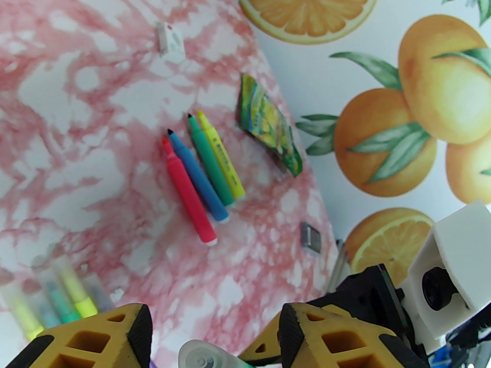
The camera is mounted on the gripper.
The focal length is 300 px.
**Question:** Operator question: is the snack pouch on the right of the gripper? True or false?
**Answer:** true

**Question:** if the hand moves 0.2 metres straight ahead, does it still fall short of the snack pouch
True or false?
**Answer:** true

**Question:** From the wrist camera view, how far is the pen cap at <204, 364> from the fingertips? Report lengths in m. Roughly is fine. Tell me briefly.
**Answer:** Around 0.02 metres, I'd say.

